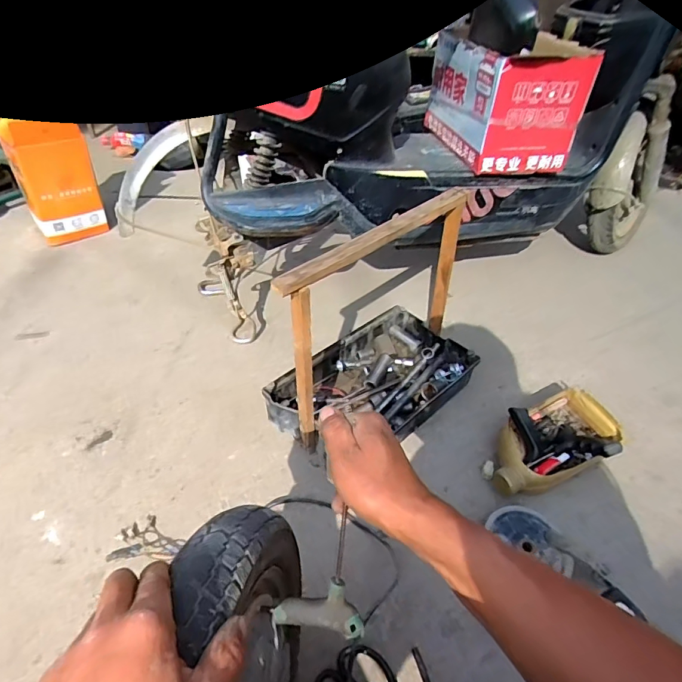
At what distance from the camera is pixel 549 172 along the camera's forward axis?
2.827 feet

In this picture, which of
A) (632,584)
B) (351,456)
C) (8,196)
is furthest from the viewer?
(8,196)

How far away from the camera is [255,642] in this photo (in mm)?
374

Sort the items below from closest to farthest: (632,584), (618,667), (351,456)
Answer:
(618,667)
(351,456)
(632,584)

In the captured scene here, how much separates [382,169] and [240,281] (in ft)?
1.478

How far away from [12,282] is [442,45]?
3.429 feet

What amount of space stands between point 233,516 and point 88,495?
44.0 cm

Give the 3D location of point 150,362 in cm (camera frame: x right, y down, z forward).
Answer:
(-37.5, 4.3, 90.5)

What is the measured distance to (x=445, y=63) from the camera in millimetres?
893

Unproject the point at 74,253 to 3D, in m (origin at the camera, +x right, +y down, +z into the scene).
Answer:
(-0.660, -0.217, 1.135)

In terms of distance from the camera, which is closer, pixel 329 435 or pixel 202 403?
pixel 329 435

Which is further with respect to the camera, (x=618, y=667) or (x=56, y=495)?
(x=56, y=495)

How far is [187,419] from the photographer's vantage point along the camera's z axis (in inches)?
32.26

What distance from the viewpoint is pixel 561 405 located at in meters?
0.818

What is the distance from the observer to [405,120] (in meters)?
1.430

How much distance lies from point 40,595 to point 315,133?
0.761m

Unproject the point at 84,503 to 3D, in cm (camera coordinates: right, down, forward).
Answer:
(-38.9, 24.7, 69.6)

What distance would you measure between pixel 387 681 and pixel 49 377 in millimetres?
758

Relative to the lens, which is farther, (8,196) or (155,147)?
(8,196)

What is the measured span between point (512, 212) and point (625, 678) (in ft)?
2.615

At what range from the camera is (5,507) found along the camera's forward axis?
685mm

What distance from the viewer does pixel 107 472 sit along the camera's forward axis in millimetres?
735

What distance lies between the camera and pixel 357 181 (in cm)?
79.8
